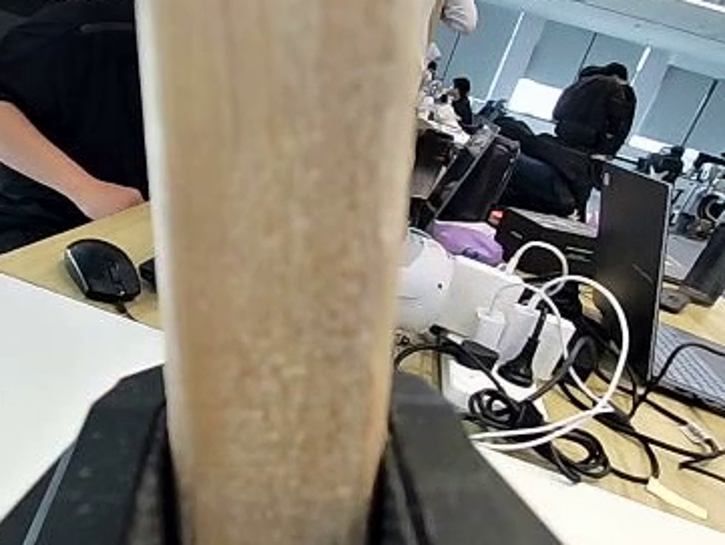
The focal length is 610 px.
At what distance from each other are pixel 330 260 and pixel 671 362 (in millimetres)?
948

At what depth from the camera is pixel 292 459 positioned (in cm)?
6.3

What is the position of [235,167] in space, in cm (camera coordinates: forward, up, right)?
(5.9, 1.0, -1.2)

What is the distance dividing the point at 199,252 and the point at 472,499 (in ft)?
0.12

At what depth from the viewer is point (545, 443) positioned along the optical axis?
0.53 meters

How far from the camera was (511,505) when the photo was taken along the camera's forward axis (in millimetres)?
62

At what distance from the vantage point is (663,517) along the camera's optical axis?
1.657 ft

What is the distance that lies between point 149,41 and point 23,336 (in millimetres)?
458

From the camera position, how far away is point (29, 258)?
0.59 meters

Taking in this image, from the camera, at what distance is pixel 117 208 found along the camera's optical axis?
0.92 meters

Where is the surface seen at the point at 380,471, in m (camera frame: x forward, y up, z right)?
(0.067, -0.022, 0.002)

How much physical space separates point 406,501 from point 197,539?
0.079ft

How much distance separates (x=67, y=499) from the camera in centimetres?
5.7

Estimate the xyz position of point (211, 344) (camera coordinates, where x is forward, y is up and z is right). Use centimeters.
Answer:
(6.0, -0.7, -1.5)

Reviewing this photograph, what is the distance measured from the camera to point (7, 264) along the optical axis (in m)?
0.56

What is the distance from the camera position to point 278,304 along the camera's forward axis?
0.06m

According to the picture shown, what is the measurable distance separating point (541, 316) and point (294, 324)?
0.59 meters

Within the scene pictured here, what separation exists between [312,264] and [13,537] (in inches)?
1.59
